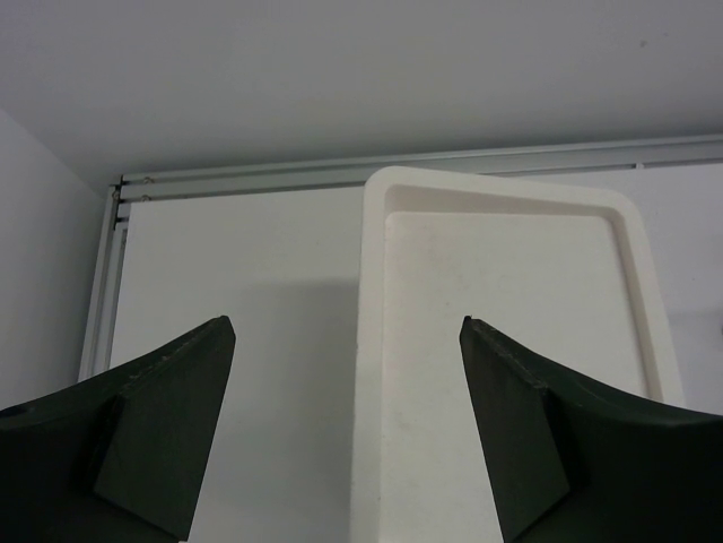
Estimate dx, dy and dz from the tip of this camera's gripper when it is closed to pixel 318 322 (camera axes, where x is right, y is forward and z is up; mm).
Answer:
(-51, 388, -44)

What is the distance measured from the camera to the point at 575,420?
6.9cm

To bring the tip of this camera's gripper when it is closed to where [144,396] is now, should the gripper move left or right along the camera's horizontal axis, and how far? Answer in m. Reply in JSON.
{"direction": "left", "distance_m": 0.039}

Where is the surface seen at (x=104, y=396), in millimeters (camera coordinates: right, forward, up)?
(-48, 81, -23)

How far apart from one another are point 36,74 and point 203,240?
0.826 feet

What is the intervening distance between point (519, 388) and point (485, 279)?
21.2 centimetres

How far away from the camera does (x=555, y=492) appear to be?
0.076 m

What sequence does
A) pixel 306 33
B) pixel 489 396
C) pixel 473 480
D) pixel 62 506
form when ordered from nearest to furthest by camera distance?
pixel 62 506, pixel 489 396, pixel 473 480, pixel 306 33

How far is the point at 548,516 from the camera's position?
8.0 cm

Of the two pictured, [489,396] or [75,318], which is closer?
[489,396]

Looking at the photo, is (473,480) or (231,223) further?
(231,223)

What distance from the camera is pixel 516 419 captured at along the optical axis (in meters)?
0.095

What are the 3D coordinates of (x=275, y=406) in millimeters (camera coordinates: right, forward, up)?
(-103, 502, -153)

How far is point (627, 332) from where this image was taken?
11.17 inches

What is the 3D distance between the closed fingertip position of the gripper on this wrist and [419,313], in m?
0.148

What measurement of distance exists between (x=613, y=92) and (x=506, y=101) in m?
0.135

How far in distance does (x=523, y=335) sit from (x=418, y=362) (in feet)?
0.233

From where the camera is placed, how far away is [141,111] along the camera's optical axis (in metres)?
0.547

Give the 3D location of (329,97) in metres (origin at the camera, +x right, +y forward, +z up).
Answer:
(-0.045, 0.544, 0.214)

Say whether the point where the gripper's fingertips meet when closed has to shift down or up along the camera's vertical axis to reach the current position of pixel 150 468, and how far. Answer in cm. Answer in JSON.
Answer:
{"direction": "down", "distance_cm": 2.3}

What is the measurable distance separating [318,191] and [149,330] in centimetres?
27.7

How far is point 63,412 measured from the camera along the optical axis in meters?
0.072

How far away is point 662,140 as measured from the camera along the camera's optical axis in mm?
619

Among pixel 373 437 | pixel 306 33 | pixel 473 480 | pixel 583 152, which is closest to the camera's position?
pixel 373 437

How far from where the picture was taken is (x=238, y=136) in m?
0.600

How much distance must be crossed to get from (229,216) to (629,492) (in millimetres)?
586
